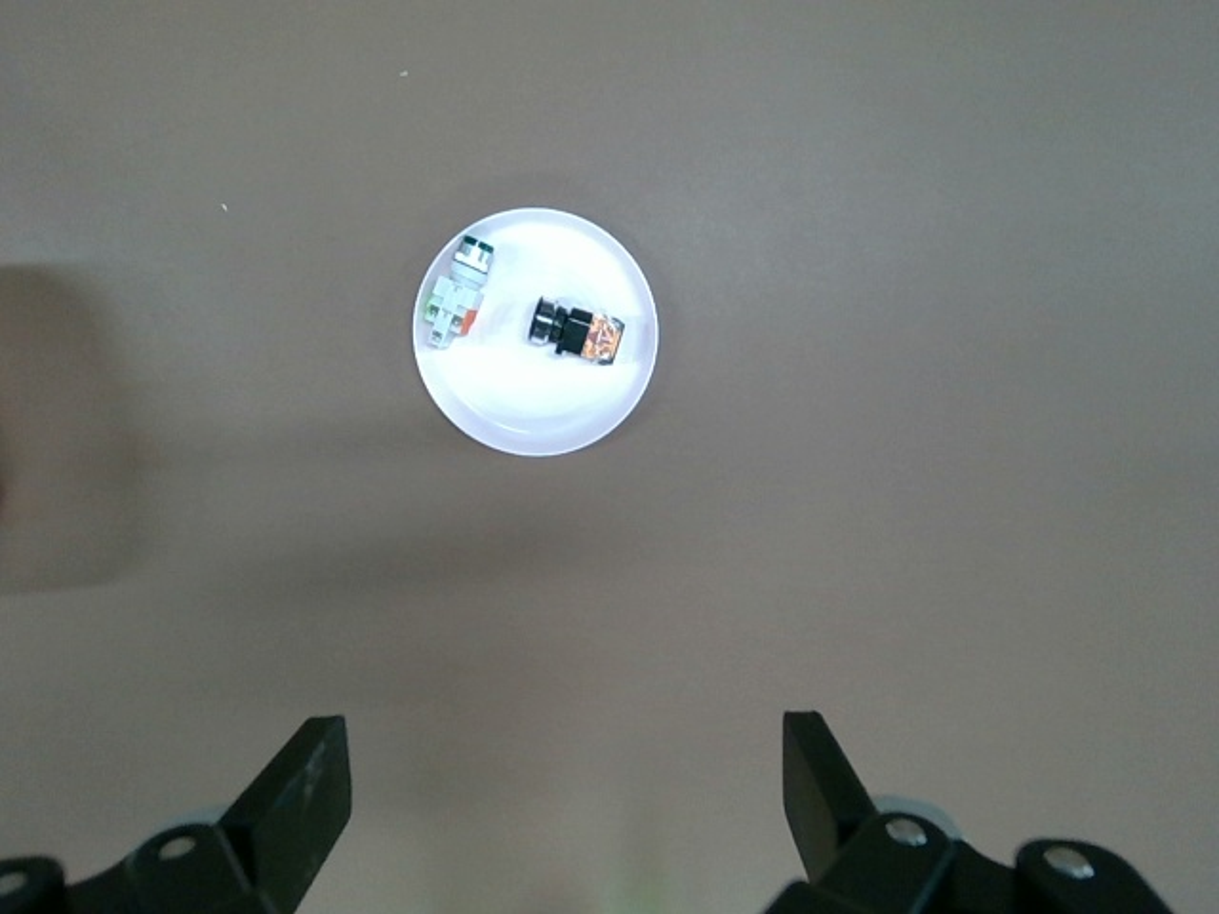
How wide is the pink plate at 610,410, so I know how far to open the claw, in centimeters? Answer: Roughly 18.6 cm.
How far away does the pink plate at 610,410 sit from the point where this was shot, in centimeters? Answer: Roughly 57.8 cm.
